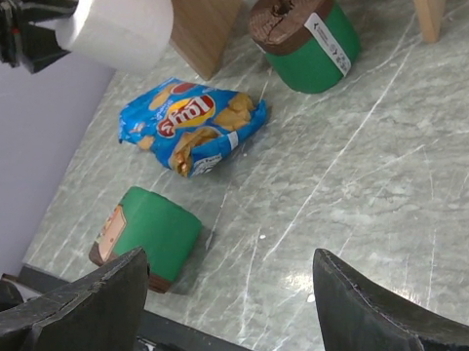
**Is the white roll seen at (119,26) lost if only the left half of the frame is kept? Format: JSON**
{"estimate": "no"}

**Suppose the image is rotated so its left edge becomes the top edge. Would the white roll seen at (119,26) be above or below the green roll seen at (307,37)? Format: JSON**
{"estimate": "above"}

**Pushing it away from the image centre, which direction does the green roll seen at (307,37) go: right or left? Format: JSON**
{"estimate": "right"}

